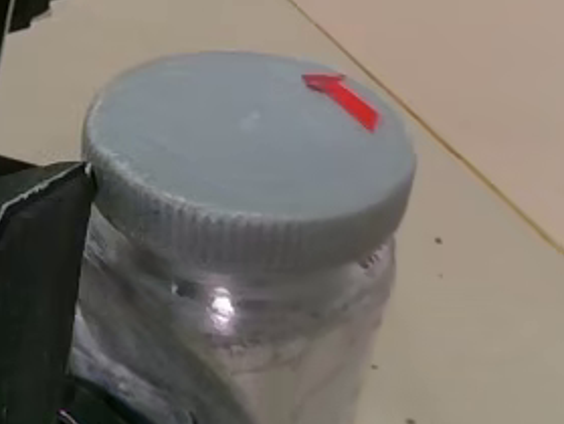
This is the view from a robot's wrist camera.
Query: The lid at <249, 144> and the point at <89, 120>: distance? Use mm. Roughly is fine.
Result: I get 26mm.
Query: Check if the point at <419, 103> is closer to camera than the lid at <249, 144>. Answer yes or no.
Result: no
Query: Can you tell me which is farther away, the point at <245, 366> or the point at <241, 35>?
Result: Farther: the point at <241, 35>
Query: Which object has the greater depth, the point at <502, 178> or the point at <89, 120>?
Result: My answer is the point at <502, 178>.
Query: Give an estimate of the distance between the point at <502, 178> and the point at <336, 322>. Use mm. Roughly is fine.
Result: It's about 324mm.
Query: what is distance of the point at <215, 182> to the camera
Use mm. Roughly is fine.
Result: That's 107mm.
